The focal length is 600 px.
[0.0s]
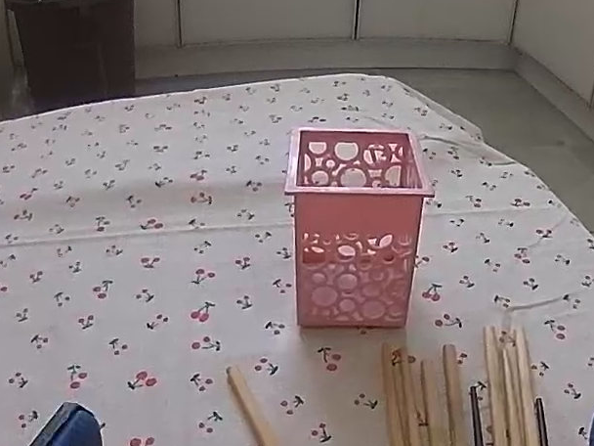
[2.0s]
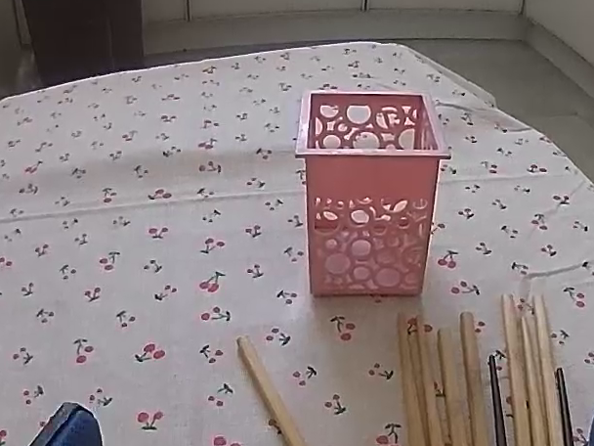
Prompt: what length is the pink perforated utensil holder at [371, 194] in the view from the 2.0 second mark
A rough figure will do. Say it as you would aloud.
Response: twelve centimetres

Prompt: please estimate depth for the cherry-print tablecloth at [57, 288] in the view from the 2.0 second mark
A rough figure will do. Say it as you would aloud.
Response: thirty-five centimetres

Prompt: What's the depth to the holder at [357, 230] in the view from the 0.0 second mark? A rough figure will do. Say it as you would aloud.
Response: thirty-three centimetres

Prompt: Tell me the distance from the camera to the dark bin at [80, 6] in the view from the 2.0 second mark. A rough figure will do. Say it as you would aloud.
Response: ninety-one centimetres

